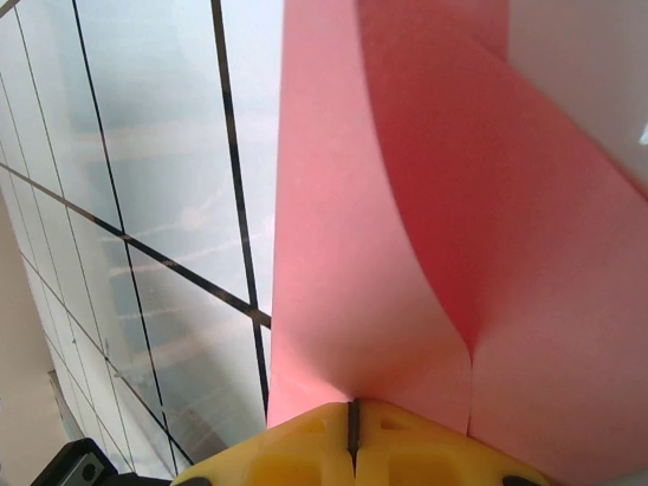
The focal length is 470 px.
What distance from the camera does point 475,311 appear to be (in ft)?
0.22

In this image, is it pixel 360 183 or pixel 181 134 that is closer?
pixel 360 183

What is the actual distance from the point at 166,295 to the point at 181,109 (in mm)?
76

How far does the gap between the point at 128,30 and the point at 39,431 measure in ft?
2.42

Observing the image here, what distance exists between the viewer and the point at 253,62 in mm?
93

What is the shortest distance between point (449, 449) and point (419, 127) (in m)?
0.05

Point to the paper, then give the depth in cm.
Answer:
(440, 239), 6.7 cm

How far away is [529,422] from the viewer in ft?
0.21

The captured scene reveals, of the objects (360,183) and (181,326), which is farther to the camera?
(181,326)

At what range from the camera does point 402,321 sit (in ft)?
0.25

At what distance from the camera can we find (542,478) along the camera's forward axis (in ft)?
0.20

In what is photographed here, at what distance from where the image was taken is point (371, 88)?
6.9 centimetres

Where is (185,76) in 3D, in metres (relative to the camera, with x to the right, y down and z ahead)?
(-0.034, -0.041, 0.116)

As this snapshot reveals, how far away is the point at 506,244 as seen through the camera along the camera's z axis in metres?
0.06

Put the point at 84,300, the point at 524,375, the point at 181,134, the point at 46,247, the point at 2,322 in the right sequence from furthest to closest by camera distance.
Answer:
the point at 2,322, the point at 46,247, the point at 84,300, the point at 181,134, the point at 524,375

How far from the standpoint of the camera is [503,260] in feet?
0.20

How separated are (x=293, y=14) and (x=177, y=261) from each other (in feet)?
0.32

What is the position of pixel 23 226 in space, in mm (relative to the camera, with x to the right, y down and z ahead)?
(-285, -15, 452)
